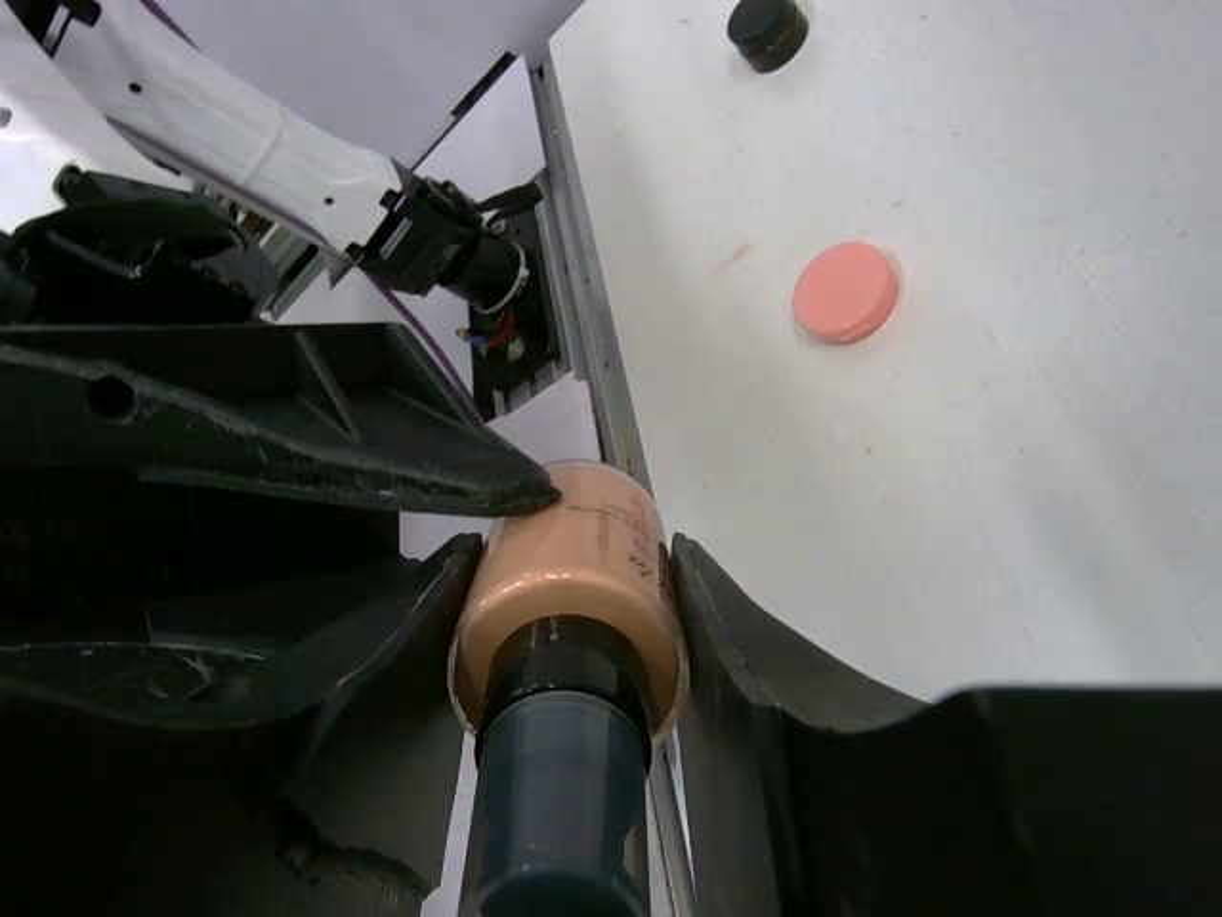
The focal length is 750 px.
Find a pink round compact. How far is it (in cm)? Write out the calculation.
Position in the image: (846, 291)
Opposite edges: (808, 330), (883, 255)
Apparent size = √((883 - 808)² + (330 - 255)²) = 106 px
Physical size ≈ 5.5 cm
Depth = focal length × physical size / apparent size = 750 × 5.5 / 106 = 38.9 cm
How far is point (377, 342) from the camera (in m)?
0.177
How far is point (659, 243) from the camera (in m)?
0.542
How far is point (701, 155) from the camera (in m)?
0.539
